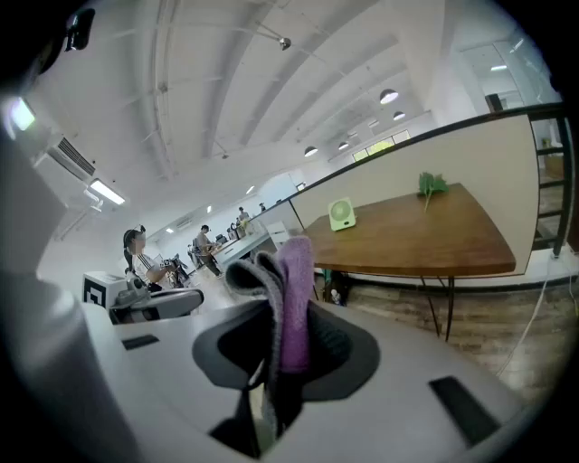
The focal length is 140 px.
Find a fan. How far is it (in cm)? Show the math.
Position in the image: (340, 211)
Edges: (329, 217), (353, 210)
Span in pixels = √((353 - 329)² + (217 - 210)²) = 25 px
Physical span ≈ 12.7 cm
Distance = focal length × physical span / span in pixels = 140 × 12.7 / 25 = 71.1 cm
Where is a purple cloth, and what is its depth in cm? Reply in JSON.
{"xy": [294, 256], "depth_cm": 11.1}
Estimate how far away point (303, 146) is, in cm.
518.1
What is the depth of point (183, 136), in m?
2.431
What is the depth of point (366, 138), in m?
4.623
